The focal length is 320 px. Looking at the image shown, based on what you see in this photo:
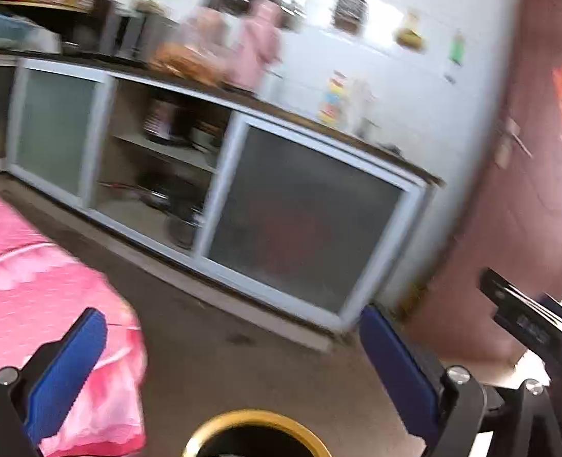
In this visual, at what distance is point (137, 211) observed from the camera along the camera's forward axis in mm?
1280

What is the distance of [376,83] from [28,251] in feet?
4.81

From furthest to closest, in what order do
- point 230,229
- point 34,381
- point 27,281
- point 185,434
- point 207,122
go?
point 207,122 > point 230,229 > point 185,434 > point 27,281 > point 34,381

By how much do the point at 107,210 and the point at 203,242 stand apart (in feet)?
1.59

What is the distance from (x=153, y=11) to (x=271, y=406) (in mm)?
1587

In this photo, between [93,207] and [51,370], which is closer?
[51,370]

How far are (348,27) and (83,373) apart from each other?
1.59m

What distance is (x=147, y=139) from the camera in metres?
1.25

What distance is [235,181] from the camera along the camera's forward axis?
100.1 cm

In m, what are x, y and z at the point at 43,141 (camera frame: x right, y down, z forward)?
(-1.031, -0.387, 1.064)

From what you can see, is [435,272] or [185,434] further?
[435,272]

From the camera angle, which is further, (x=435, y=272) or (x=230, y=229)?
(x=435, y=272)

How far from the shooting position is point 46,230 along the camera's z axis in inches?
42.93

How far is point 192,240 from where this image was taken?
3.793ft

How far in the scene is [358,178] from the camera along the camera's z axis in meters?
0.94

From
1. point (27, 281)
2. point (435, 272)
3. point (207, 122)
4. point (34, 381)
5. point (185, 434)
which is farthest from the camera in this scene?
point (207, 122)

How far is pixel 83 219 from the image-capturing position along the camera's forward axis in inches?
45.75

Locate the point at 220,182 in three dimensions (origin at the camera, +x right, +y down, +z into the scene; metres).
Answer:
(-0.195, -0.149, 1.001)

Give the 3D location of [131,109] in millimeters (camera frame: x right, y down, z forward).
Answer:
(-601, -493, 1124)

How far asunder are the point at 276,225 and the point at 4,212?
2.674 ft

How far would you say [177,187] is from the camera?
1.50 meters

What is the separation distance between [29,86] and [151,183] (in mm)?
795

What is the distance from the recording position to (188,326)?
1012mm
